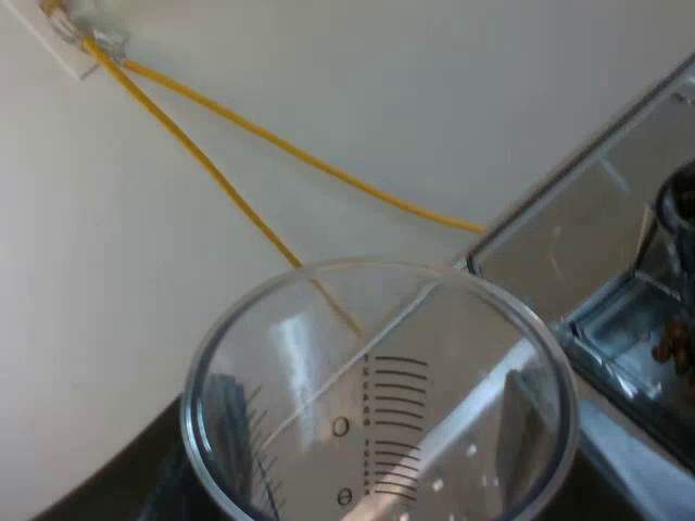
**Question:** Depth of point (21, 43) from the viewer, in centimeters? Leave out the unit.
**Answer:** 73.6

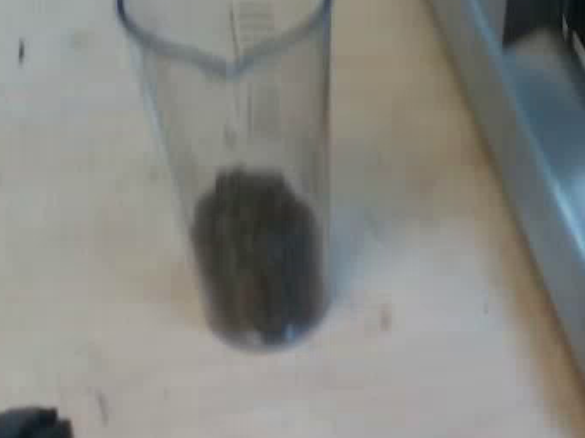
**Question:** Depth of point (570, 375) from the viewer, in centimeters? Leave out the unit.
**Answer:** 30.3

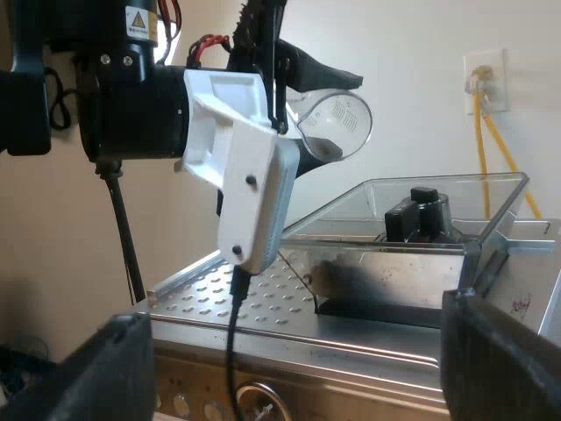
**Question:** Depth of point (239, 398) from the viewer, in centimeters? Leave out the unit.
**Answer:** 33.7

